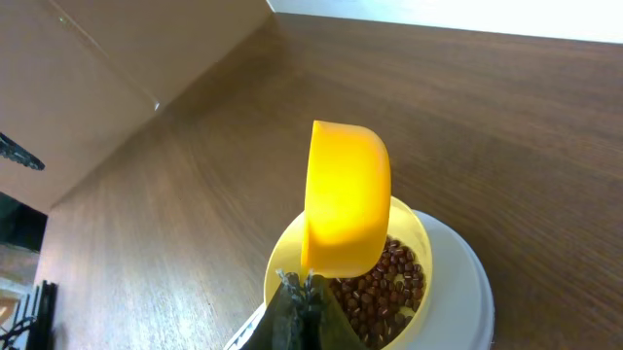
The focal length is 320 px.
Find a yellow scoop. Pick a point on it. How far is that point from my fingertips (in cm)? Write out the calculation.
Where the fingertips would meet: pixel (308, 290), depth ≈ 9.5 cm
Yellow scoop: pixel (348, 179), depth ≈ 10.8 cm
Ahead = object depth - fingertip depth = 10.8 - 9.5 = 1.3 cm
Right of the fingertips ≈ 1.4 cm
Down from the fingertips ≈ -3.3 cm
Straight-line distance = √(ahead² + right² + down²) = √(1.3² + 1.4² + (-3.3)²) = 3.8 cm
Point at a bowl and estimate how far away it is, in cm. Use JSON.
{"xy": [405, 228], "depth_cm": 22.6}
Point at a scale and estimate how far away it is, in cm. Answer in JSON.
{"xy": [458, 329], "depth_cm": 19.5}
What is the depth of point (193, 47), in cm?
83.2
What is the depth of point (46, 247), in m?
0.674
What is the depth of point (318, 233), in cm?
10.5
